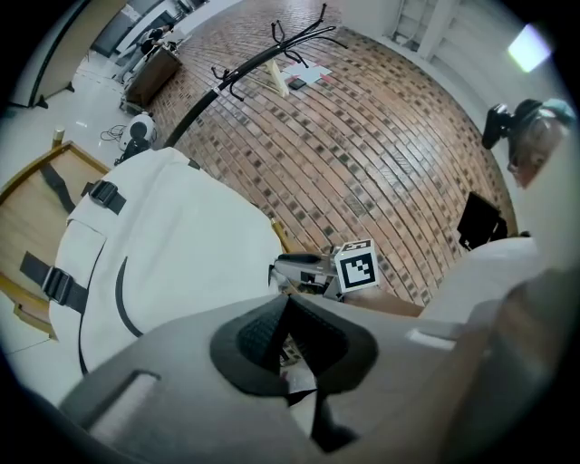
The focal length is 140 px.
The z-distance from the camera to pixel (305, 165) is 66.2 cm.
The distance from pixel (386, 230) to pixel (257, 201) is 68.6 cm.
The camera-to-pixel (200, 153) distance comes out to 80.0 cm.
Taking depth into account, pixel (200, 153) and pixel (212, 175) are 23.5 cm apart.
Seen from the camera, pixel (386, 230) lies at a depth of 60.0 cm.
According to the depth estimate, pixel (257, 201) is 72.7 cm from the camera.
